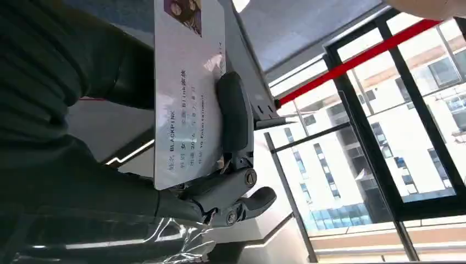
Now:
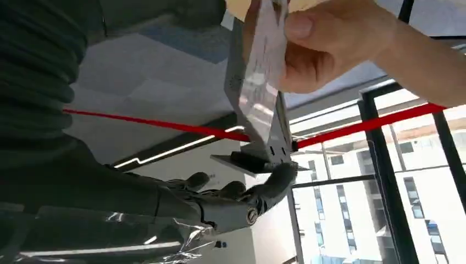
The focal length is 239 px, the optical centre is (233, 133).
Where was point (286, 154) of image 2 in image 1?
[273, 111]
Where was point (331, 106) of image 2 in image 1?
[299, 66]
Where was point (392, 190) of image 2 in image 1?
[367, 133]
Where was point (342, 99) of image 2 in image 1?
[308, 56]
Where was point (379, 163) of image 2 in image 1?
[352, 110]
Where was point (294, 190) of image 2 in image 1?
[277, 153]
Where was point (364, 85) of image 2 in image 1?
[326, 38]
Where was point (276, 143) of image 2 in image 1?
[262, 102]
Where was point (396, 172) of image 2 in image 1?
[367, 116]
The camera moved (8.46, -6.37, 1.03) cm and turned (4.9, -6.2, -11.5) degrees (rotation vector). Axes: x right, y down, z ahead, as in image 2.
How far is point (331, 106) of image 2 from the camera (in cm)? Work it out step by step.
Match in image 1: (299, 66)
Lens distortion: small
Without the rotation = (299, 66) rotated by (-4.9, 6.2, 11.5) degrees = (337, 103)
Disparity in x = 337 − 331 = 6 px, too small to triangulate
Depth ≈ 337.5 cm
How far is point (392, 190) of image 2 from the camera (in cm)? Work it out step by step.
Match in image 1: (367, 133)
Lens distortion: small
Without the rotation = (367, 133) rotated by (-4.9, 6.2, 11.5) degrees = (399, 186)
Disparity in x = 399 − 392 = 7 px, too small to triangulate
Depth ≈ 276.0 cm
